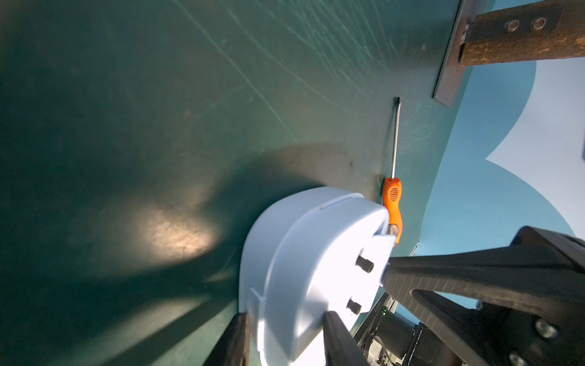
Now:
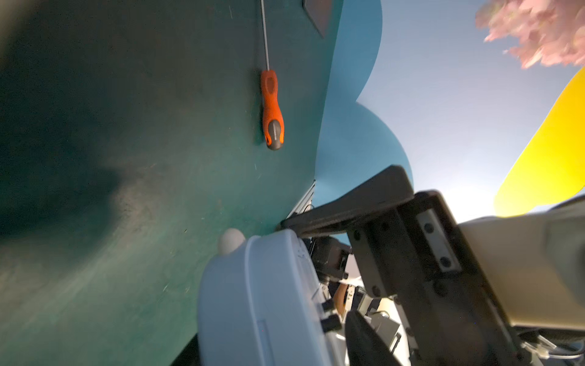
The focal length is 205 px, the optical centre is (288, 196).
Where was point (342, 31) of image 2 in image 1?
[471, 85]
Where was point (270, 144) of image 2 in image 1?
hidden
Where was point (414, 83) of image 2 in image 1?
out of view
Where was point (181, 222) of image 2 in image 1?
hidden
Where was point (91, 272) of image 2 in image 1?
out of view
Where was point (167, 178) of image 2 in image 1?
hidden
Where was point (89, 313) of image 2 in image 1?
out of view
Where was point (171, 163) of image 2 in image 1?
hidden
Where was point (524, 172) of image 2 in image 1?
out of view
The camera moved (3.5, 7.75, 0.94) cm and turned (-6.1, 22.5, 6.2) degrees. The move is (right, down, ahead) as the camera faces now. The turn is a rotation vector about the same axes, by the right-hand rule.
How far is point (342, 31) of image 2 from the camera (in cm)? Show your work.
In image 1: (471, 85)
Lens distortion: small, but non-square pixels can throw off triangulation
Depth ≈ 49.2 cm
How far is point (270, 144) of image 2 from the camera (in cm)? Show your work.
In image 1: hidden, so can't triangulate
Depth ≈ 25.6 cm
